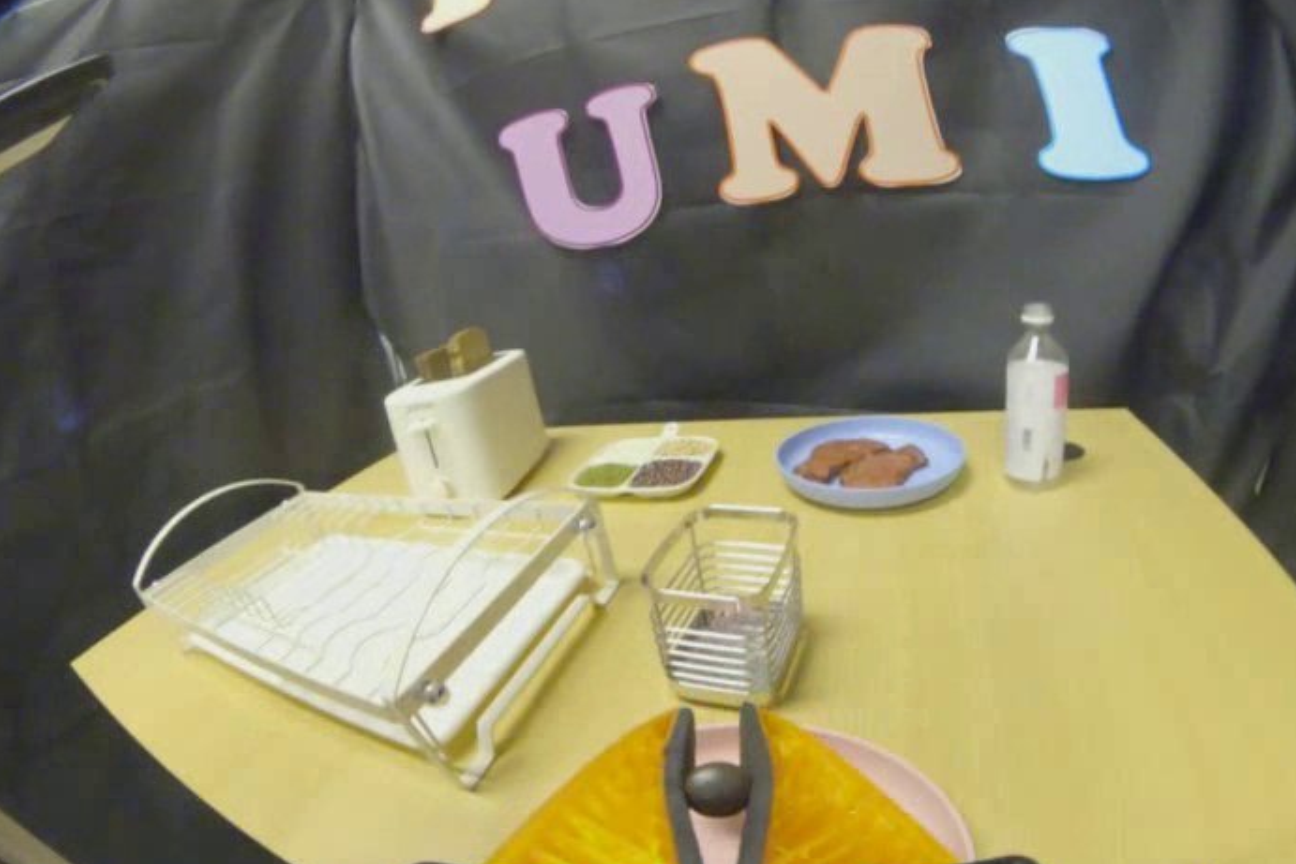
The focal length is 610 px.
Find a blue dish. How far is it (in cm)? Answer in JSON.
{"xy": [863, 428], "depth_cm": 72.7}
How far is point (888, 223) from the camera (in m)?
0.763
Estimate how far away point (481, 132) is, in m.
0.836
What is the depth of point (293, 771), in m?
0.332
